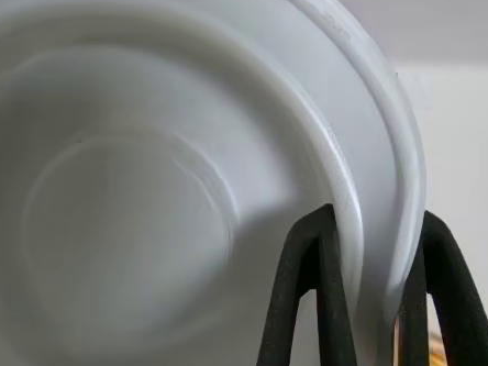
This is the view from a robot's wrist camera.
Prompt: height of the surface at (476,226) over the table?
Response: 0 cm

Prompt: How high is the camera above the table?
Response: 37 cm

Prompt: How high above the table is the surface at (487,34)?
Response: 3 cm

